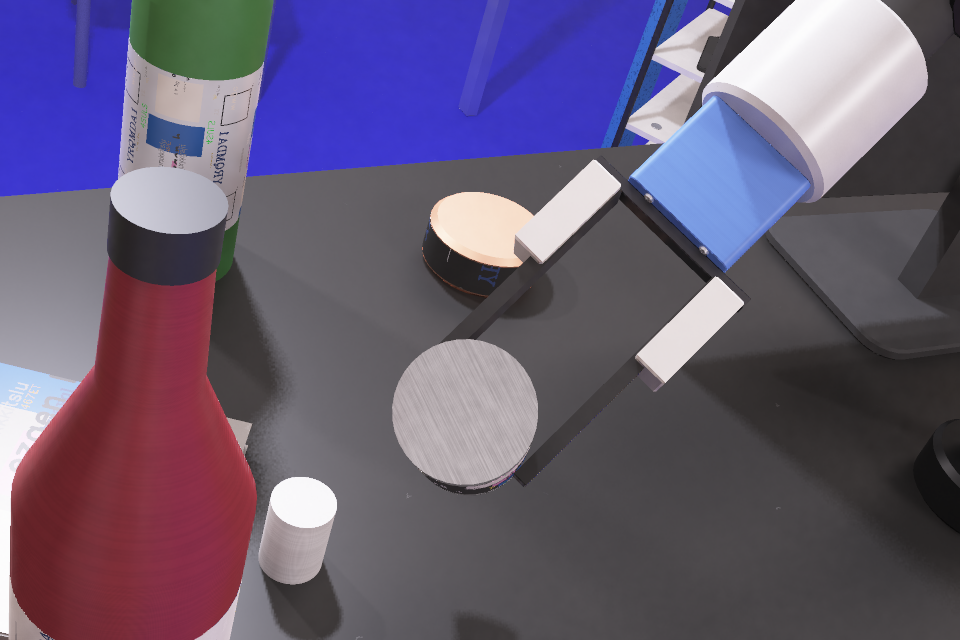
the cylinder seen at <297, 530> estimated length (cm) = 5.4
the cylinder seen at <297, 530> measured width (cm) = 3.2
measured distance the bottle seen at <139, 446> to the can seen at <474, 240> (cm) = 48.4
